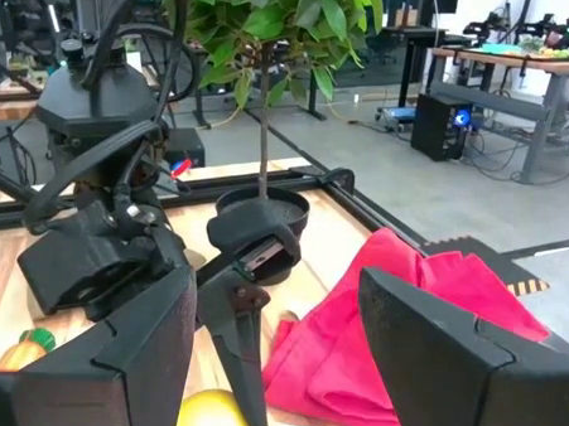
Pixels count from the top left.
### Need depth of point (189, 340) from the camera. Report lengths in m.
0.094

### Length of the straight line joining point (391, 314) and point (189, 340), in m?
0.046

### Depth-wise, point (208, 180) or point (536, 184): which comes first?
point (208, 180)

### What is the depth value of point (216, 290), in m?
0.201

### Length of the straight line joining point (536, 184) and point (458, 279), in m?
3.203

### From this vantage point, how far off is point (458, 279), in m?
0.452

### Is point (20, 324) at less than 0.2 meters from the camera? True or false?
False

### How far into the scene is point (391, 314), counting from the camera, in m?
0.090

